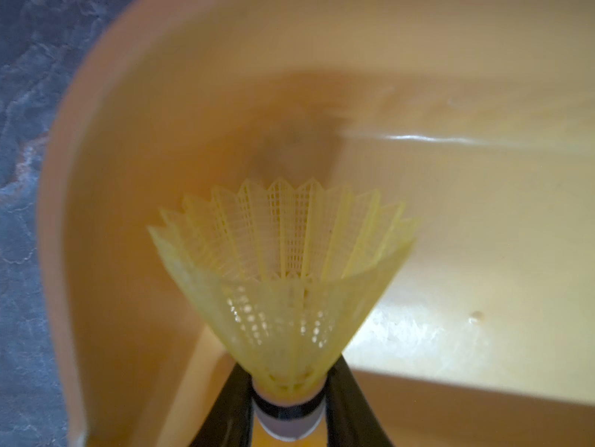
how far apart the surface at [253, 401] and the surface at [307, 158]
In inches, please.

I'd say 3.2 inches.

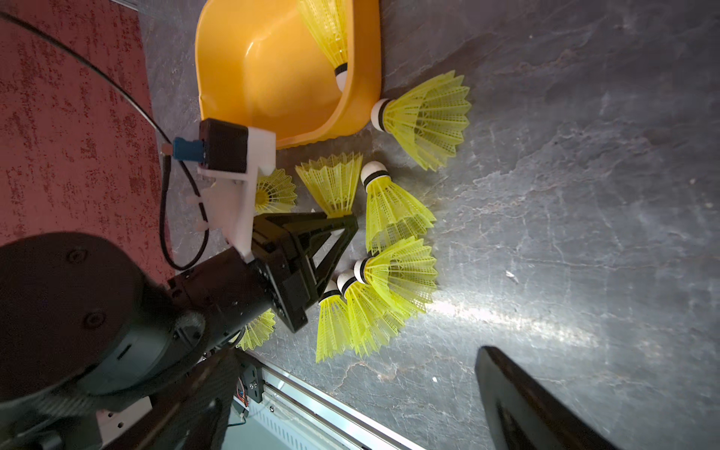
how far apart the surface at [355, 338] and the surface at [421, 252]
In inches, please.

I'd say 4.2 inches.

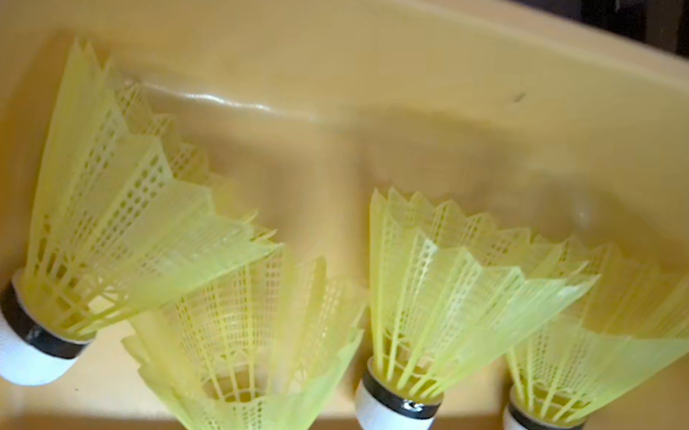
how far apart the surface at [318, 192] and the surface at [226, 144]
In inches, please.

I'd say 1.4 inches.

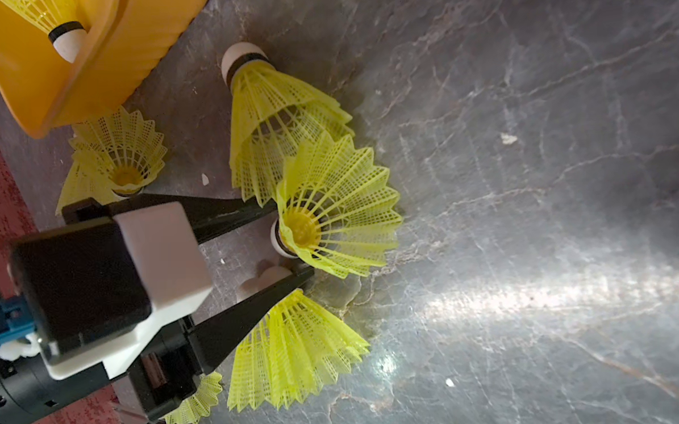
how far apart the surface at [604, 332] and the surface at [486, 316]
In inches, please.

I'd say 1.9 inches.

